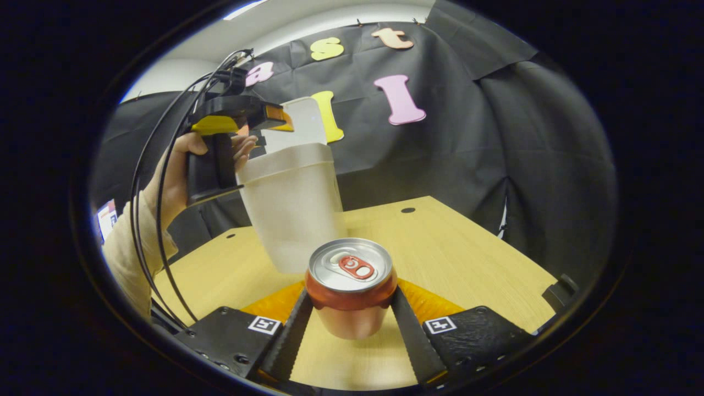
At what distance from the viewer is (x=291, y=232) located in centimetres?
33.4

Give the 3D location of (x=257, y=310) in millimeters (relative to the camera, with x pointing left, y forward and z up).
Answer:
(58, 74, -72)

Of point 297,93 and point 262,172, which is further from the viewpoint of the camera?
point 297,93

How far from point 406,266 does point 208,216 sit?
1.228 m

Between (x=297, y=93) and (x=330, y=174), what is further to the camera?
(x=297, y=93)

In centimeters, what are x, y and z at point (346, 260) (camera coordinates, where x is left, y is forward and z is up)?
(0.5, 10.9, -4.2)

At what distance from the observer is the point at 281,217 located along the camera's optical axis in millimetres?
324

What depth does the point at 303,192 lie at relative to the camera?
0.311 metres

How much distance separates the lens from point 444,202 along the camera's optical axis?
2.352ft

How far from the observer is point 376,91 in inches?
25.01

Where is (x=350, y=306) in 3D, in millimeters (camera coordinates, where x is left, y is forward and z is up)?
(3, 89, -69)

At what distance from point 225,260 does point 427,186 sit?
862mm

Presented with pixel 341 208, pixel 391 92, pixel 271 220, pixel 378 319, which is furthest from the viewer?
pixel 391 92

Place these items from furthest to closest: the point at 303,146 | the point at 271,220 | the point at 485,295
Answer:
the point at 271,220, the point at 303,146, the point at 485,295

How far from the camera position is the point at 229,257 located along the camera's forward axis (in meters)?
0.482

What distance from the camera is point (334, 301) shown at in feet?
0.297

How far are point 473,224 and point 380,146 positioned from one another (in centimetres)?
50.0

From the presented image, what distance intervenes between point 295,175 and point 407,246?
301mm

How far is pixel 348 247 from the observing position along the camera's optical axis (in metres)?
0.120

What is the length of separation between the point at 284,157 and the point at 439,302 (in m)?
0.317

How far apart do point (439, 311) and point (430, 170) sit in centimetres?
71.4

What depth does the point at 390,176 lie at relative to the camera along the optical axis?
729 millimetres

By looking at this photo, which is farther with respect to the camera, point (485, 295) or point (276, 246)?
point (276, 246)
